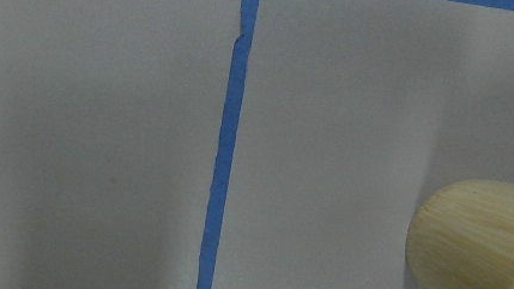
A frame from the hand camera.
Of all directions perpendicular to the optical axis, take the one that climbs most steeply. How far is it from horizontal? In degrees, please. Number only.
2

